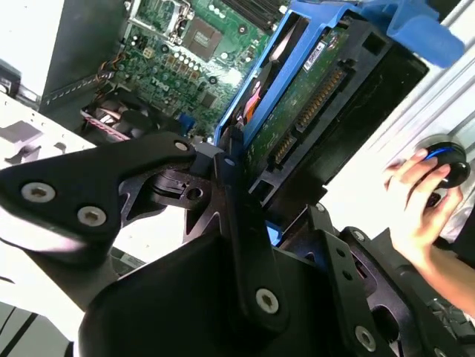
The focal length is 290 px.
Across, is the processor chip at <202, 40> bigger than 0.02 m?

yes

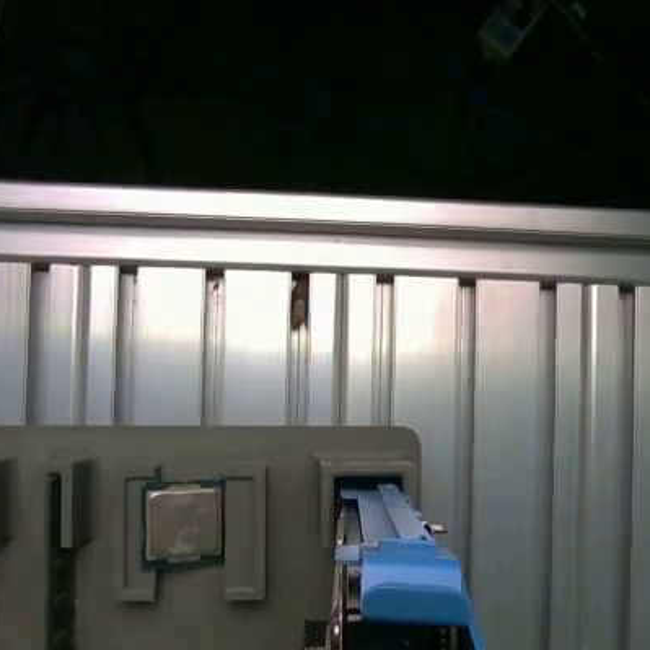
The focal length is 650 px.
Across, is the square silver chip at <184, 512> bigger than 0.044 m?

no

